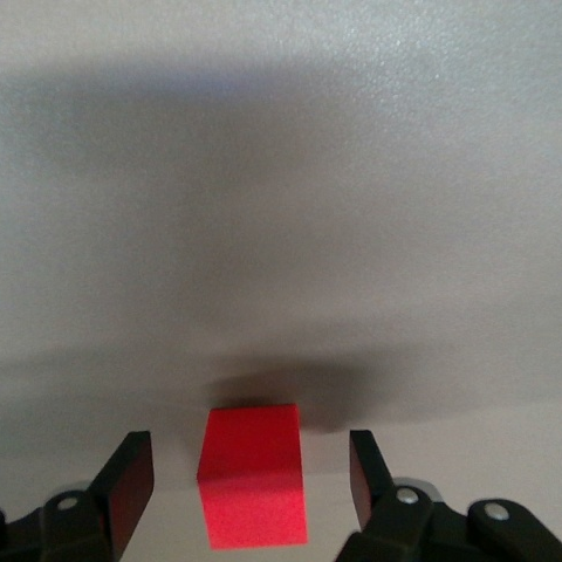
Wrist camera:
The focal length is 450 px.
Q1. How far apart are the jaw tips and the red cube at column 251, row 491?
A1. Roughly 1.7 cm.

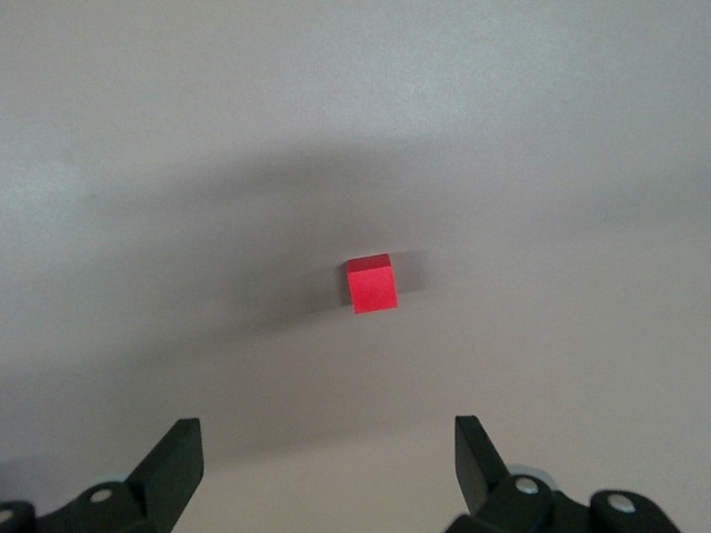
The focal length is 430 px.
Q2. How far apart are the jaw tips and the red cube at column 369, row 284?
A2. Roughly 17.9 cm.

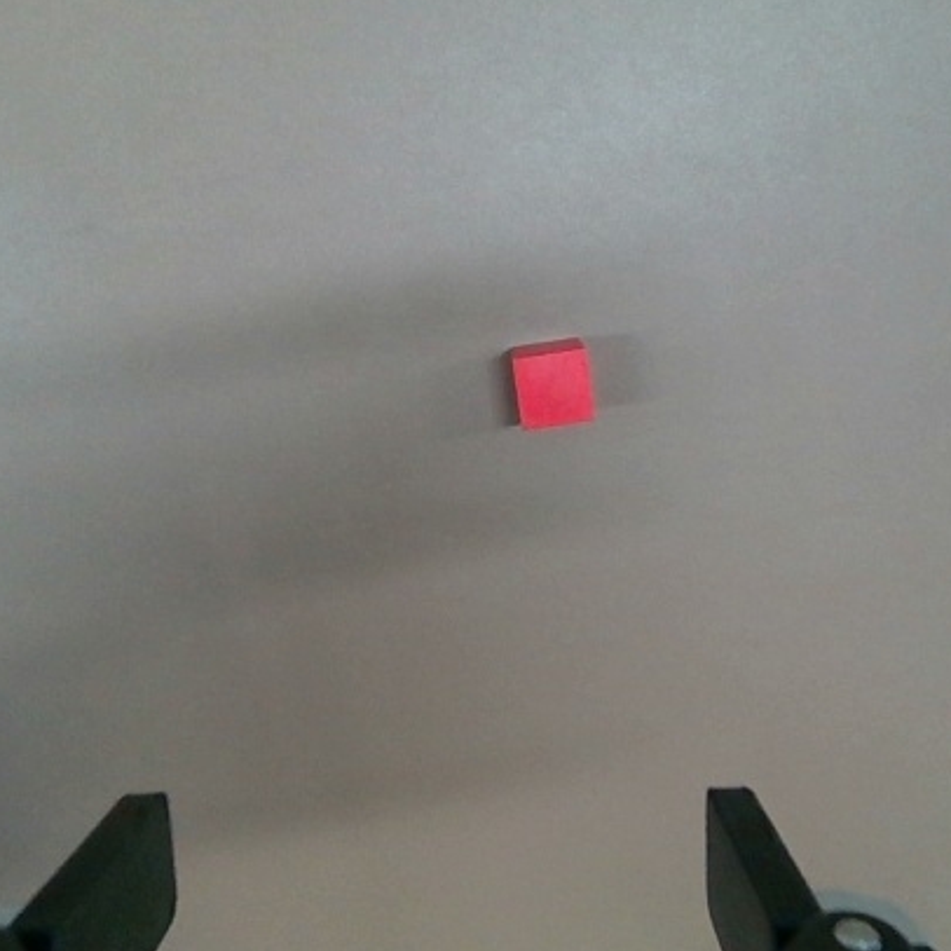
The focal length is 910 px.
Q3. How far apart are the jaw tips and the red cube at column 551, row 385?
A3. Roughly 28.8 cm.

